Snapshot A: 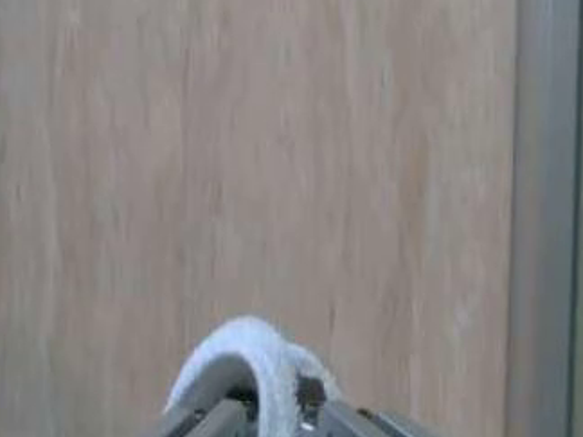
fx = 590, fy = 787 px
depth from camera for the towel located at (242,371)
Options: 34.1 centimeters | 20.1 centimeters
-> 20.1 centimeters
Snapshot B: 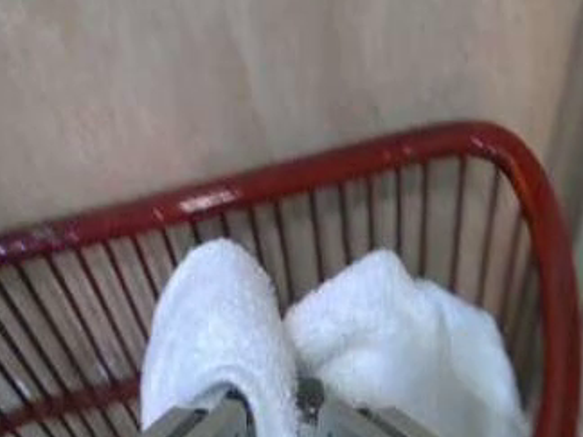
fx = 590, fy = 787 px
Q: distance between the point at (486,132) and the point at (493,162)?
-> 1.4 centimeters
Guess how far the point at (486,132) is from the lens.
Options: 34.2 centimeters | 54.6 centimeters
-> 34.2 centimeters
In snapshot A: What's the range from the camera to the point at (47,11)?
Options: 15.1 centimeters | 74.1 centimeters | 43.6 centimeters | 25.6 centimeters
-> 43.6 centimeters
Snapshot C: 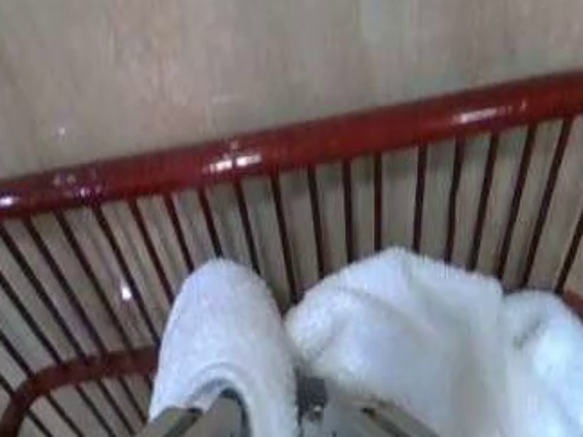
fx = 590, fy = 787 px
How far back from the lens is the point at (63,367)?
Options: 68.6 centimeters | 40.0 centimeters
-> 40.0 centimeters
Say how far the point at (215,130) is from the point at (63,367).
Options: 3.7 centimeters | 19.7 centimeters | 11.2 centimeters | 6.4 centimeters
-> 19.7 centimeters
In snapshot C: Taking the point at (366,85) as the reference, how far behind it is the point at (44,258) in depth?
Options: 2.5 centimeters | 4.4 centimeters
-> 4.4 centimeters
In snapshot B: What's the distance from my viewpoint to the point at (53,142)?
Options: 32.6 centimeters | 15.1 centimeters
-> 32.6 centimeters
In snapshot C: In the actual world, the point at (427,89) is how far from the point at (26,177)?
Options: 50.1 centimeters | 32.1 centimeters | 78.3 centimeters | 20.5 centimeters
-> 20.5 centimeters
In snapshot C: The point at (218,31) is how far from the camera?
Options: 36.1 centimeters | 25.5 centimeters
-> 25.5 centimeters
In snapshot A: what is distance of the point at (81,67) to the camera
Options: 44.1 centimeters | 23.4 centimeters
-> 44.1 centimeters
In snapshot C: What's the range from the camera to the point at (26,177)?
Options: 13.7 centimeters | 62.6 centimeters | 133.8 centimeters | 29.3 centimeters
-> 29.3 centimeters
